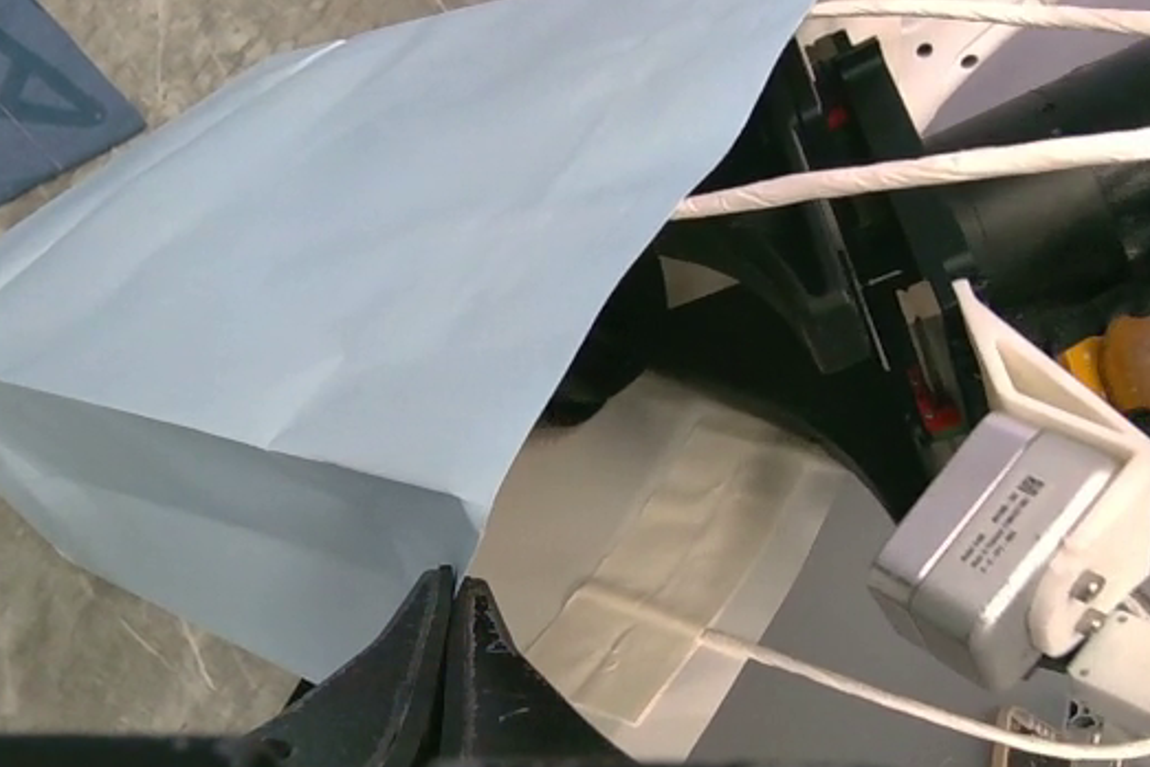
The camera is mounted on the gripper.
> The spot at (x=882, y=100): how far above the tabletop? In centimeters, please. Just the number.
28.0
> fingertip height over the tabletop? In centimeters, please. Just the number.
25.2
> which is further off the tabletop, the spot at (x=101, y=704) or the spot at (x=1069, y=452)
spot at (x=1069, y=452)
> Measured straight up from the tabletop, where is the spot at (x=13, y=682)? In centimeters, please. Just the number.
0.0
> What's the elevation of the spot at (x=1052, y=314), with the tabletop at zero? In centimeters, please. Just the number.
29.0
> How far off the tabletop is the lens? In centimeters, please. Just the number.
38.7
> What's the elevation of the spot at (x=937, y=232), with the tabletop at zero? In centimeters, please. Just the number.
29.0
